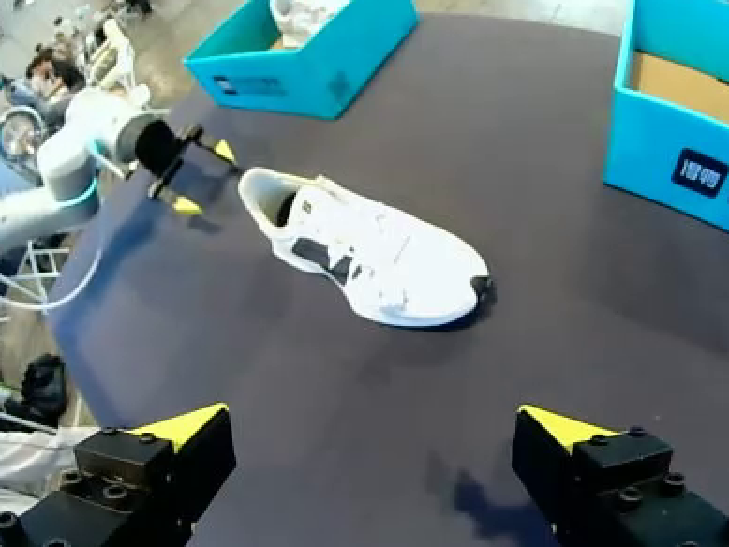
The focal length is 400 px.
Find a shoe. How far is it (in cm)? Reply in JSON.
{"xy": [368, 250], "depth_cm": 37.9}
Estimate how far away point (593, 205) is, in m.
0.390
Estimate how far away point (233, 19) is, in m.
0.704
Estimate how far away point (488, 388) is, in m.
0.352
